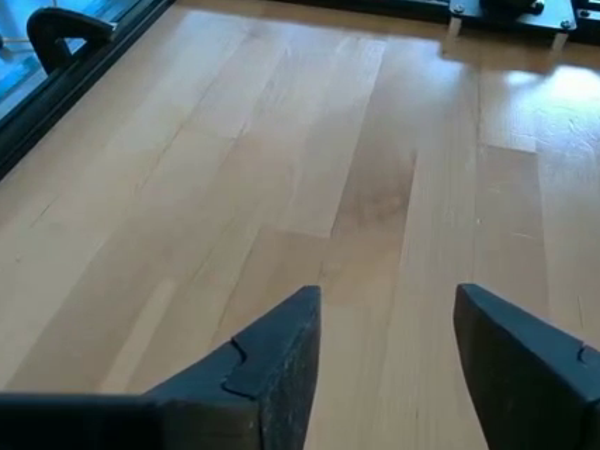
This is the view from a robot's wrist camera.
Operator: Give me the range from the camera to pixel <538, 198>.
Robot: The distance between the lens and pixel <538, 198> is 32.2 cm.
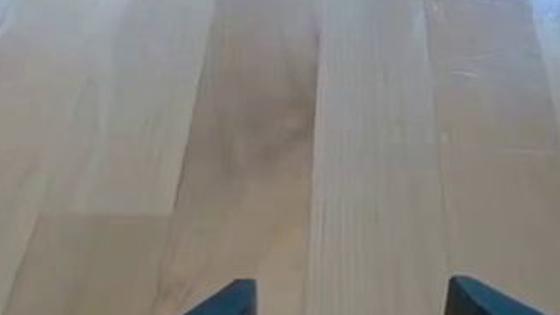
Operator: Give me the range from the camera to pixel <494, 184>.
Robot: The distance between the lens and pixel <494, 184> is 19.4 cm.
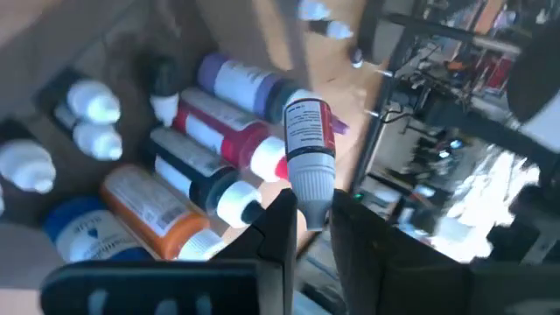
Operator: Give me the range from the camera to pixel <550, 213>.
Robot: The distance between the lens and pixel <550, 213> is 24.4 cm.
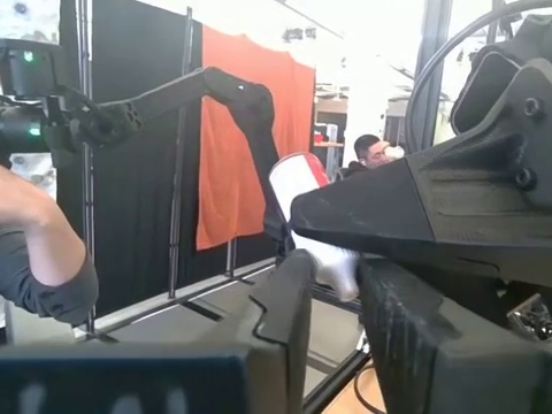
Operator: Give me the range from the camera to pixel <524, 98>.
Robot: The distance between the lens and pixel <524, 98> is 10.3 cm.
